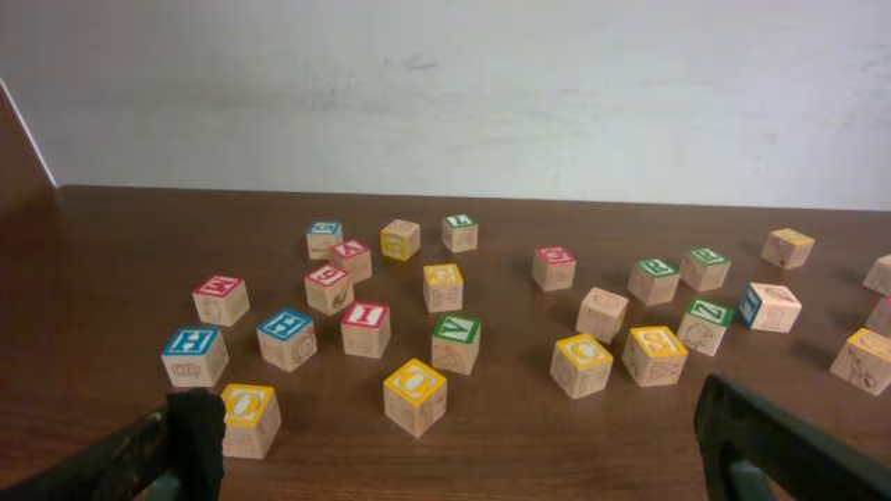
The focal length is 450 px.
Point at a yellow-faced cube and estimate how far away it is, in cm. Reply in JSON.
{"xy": [655, 356], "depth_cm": 32.0}
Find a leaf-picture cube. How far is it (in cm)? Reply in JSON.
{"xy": [196, 355], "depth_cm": 30.8}
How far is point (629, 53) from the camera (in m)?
0.54
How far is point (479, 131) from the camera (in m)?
0.59
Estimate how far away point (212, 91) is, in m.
0.58
